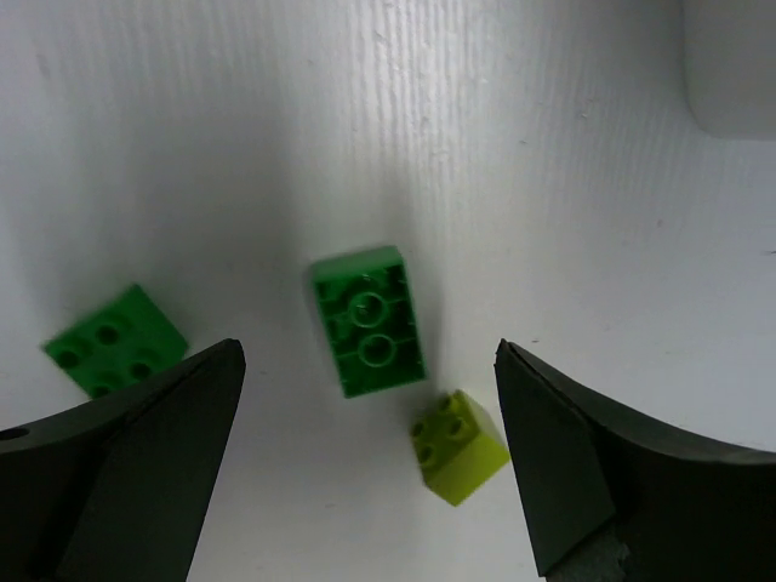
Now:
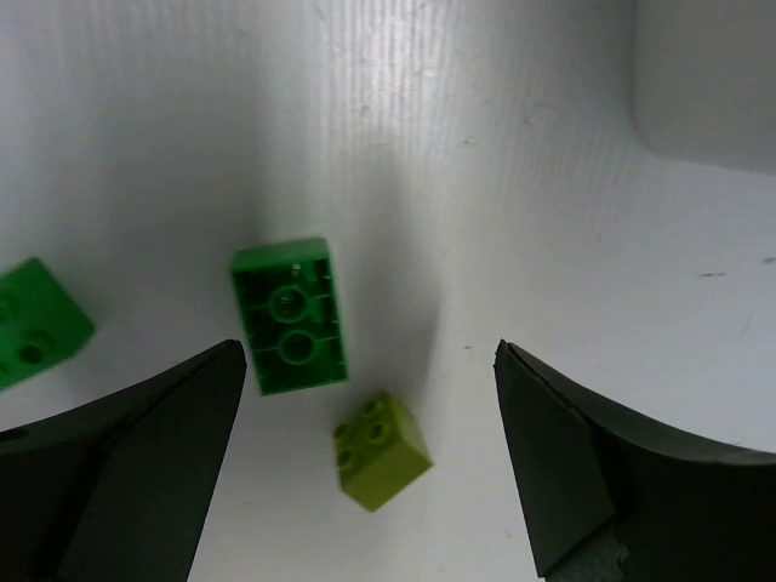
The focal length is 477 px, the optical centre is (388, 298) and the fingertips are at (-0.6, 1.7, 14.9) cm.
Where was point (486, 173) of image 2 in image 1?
[544, 170]
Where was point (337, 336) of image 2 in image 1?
[414, 337]
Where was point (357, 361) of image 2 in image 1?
[435, 361]
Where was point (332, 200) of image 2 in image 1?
[401, 209]
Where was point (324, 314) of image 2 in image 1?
[400, 317]
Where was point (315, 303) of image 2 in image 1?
[392, 307]
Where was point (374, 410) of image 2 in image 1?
[449, 407]
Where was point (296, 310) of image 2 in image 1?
[374, 315]
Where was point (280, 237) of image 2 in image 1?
[355, 246]
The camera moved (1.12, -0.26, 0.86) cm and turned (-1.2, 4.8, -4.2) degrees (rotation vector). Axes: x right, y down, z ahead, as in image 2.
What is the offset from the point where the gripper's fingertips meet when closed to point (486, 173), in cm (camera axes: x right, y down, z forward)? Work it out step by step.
Match in image 1: (544, 170)
Lens distortion: small
With the camera's turn undone = (544, 170) rotated by (1.2, -4.8, 4.2) degrees = (511, 173)
Disparity in x = 511 - 486 = 25 px
Pixels from centre = 511 - 388 = 123 px
Depth = (focal length · move right - pixels from centre · move ahead) / disparity = (477 · 1.12 - 123 · 0.86) / 25 = (534.24 - 105.78) / 25 = 428.46 / 25 = 17.1 cm
Right of the camera = (x - centre x) · depth / focal length = (486 - 388) · 17.1 / 477 = 3.5 cm
Down from the camera = (y - centre y) · depth / focal length = (173 - 298) · 17.1 / 477 = -4.5 cm
Offset = (right, down, depth) - fingertips = (3.5, -4.5, 17.1) - (-0.6, 1.7, 14.9) = (4.1, -6.2, 2.2) cm
If I closed now, would that point be between the fingertips? no
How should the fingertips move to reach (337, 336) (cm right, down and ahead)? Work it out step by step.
Match in image 1: (414, 337)
Lens distortion: small
With the camera's turn undone = (414, 337) rotated by (1.2, -4.8, 4.2) degrees = (371, 327)
Disparity in x = 371 - 337 = 34 px
Pixels from centre = 371 - 388 = -17 px
Depth = (focal length · move right - pixels from centre · move ahead) / disparity = (477 · 1.12 - (-17) · 0.86) / 34 = (534.24 - (-14.62)) / 34 = 548.86 / 34 = 16.1 cm
Right of the camera = (x - centre x) · depth / focal length = (337 - 388) · 16.1 / 477 = -1.7 cm
Down from the camera = (y - centre y) · depth / focal length = (336 - 298) · 16.1 / 477 = 1.3 cm
Offset = (right, down, depth) - fingertips = (-1.7, 1.3, 16.1) - (-0.6, 1.7, 14.9) = (-1.1, -0.4, 1.2) cm
If I closed now, would that point be between the fingertips? maybe
